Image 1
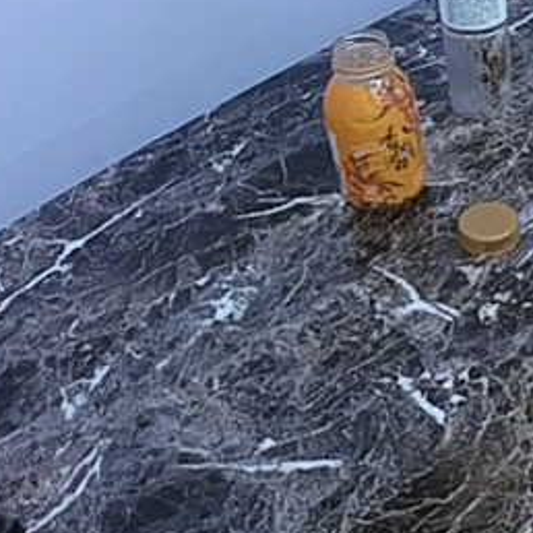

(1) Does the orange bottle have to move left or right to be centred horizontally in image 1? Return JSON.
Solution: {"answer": "left"}
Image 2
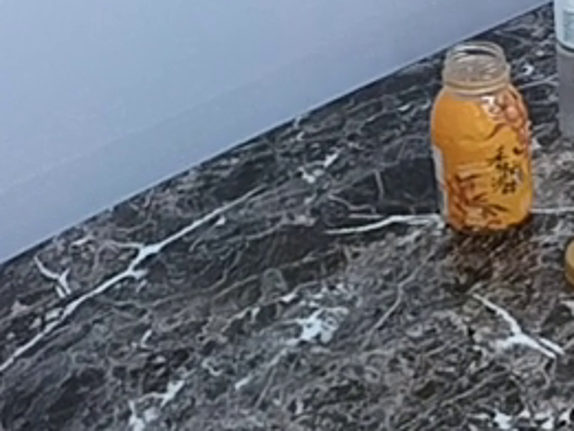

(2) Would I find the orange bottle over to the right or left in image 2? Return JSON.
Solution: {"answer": "right"}
